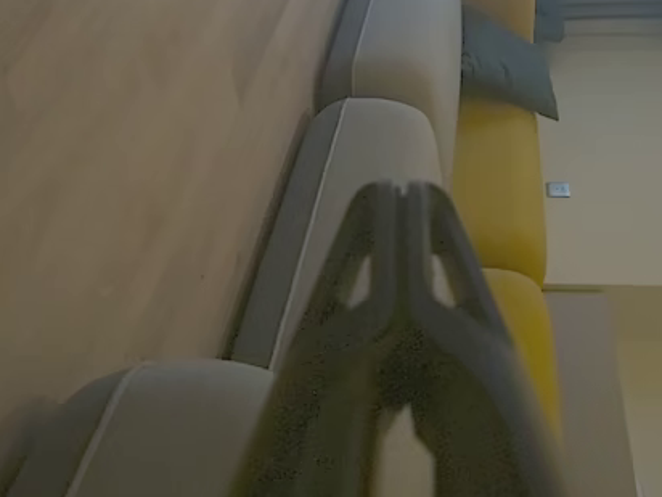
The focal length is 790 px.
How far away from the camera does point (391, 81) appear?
2111 mm

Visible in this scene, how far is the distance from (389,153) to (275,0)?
444 mm

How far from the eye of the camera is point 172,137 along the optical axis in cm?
126.1

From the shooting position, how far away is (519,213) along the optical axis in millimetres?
2545

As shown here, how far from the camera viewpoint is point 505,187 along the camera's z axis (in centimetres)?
262.5

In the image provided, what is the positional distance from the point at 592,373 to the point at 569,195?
0.867 m

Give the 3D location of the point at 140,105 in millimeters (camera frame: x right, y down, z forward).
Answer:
(-273, -207, 1139)

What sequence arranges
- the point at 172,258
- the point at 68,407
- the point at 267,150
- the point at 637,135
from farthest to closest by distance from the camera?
the point at 637,135 → the point at 267,150 → the point at 172,258 → the point at 68,407

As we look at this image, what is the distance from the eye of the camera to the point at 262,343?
56.81 inches

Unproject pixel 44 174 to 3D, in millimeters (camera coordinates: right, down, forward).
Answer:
(-321, -87, 918)

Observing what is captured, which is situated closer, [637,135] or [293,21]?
[293,21]

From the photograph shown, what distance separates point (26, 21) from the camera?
85.3 centimetres

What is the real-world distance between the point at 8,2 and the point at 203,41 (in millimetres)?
559

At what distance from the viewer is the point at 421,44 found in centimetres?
220.4

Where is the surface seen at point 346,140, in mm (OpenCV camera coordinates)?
(33, -262, 1890)

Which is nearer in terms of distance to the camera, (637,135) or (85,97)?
(85,97)

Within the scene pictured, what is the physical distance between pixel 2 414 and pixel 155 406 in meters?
0.163

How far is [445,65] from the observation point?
7.543 ft

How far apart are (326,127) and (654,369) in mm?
1856

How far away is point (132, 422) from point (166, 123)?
54.6 centimetres

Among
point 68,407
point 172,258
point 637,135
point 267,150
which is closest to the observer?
point 68,407

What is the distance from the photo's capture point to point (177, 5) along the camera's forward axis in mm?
1241
